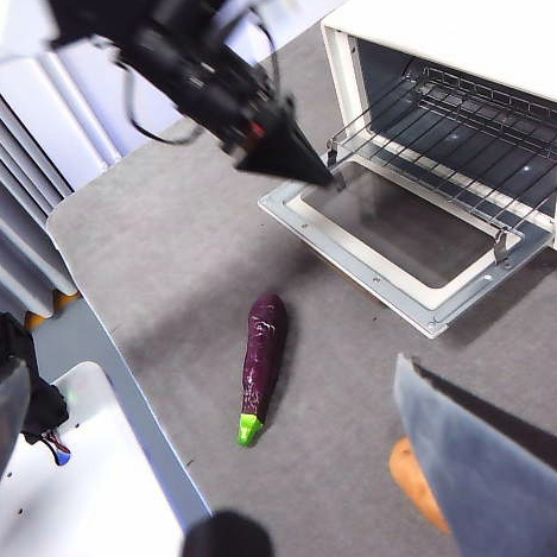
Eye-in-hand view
lateral correction for the eggplant: 0.04 m right
the eggplant ahead of fingertips along the gripper's pointing direction: 0.38 m
